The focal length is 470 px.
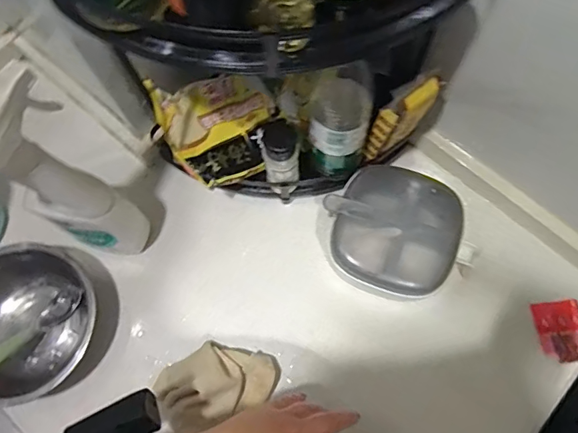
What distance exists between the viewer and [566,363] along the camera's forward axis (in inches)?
20.73

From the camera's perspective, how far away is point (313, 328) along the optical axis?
21.60 inches

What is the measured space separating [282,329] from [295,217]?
5.54 inches

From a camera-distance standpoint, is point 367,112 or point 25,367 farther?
point 25,367

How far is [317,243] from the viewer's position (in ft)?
1.92

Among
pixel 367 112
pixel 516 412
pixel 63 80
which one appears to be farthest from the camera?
pixel 63 80

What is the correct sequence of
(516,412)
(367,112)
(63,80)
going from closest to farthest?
1. (367,112)
2. (516,412)
3. (63,80)

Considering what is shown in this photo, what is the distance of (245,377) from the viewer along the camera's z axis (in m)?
0.51

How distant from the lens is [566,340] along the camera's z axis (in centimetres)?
53.1

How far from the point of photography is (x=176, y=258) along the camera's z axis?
587 mm

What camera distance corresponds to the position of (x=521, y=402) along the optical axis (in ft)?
1.69

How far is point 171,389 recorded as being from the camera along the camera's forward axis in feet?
1.63

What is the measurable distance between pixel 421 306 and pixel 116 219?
1.179 ft

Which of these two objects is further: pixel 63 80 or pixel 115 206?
pixel 63 80

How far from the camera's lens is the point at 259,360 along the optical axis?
51.0 centimetres

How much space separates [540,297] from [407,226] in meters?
0.20

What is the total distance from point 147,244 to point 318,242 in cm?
21.3

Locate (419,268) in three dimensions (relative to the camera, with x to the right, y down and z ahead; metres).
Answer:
(0.141, 0.056, 0.501)

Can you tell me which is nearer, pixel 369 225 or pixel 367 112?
pixel 367 112

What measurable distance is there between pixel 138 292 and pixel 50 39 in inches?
14.13

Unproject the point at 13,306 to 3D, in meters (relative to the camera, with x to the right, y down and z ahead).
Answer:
(-0.325, 0.107, 0.561)

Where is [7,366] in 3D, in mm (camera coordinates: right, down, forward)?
(-298, 159, 503)

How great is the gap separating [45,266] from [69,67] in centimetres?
26.3
